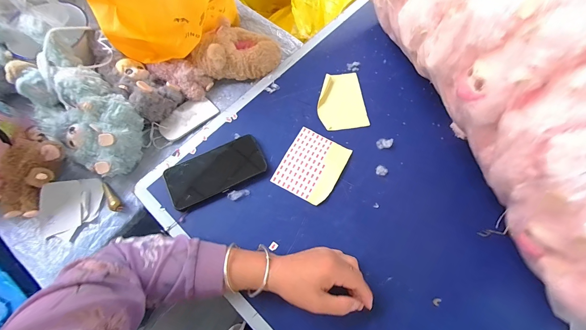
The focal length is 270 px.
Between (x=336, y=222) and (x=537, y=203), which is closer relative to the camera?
(x=537, y=203)

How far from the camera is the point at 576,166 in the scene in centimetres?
26.3

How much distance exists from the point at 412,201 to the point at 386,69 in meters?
0.27

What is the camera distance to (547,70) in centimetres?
27.1

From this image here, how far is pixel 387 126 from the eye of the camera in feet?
1.66

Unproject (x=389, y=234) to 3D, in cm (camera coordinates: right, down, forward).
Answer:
(15.7, 11.2, 43.7)

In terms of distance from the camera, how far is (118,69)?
0.49 m

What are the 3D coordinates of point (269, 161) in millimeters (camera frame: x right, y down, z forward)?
(-40, -7, 470)

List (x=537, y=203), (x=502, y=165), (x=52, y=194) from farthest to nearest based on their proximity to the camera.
(x=52, y=194) > (x=502, y=165) > (x=537, y=203)

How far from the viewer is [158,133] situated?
52.7 cm

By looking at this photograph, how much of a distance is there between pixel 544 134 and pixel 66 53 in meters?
0.68

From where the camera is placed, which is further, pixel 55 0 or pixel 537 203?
pixel 55 0

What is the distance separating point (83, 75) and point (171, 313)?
24.89 inches

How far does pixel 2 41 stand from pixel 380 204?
727 mm

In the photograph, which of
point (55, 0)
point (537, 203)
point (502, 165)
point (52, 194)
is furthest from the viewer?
point (55, 0)

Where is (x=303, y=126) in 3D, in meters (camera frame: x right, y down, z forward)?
(0.020, -0.071, 0.502)

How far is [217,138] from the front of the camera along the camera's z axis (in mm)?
490

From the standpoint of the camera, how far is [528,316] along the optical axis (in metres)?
0.40

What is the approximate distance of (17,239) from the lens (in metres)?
0.43

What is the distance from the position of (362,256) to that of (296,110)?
0.28m

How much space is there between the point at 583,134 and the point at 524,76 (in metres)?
0.08

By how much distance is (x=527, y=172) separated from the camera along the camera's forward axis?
308mm

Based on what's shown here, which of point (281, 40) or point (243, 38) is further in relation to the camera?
point (281, 40)
